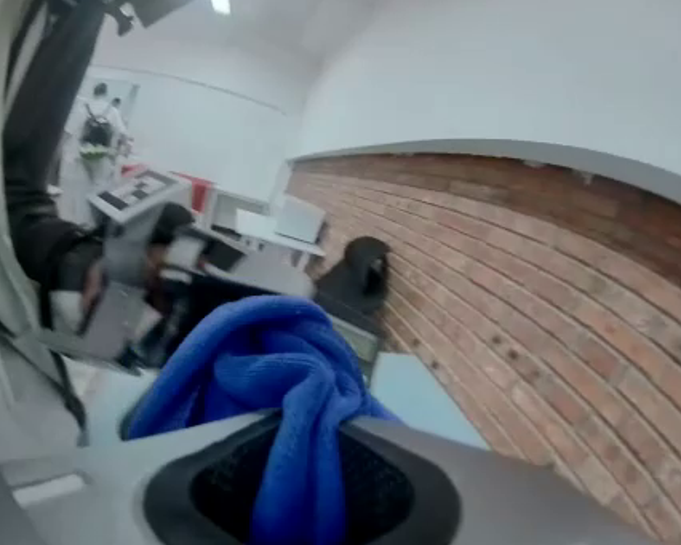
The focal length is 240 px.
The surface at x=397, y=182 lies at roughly 114.4 cm from the camera.
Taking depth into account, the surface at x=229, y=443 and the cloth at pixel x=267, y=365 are 3.6 cm apart.
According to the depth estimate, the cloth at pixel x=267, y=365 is 9.5 cm from the camera.
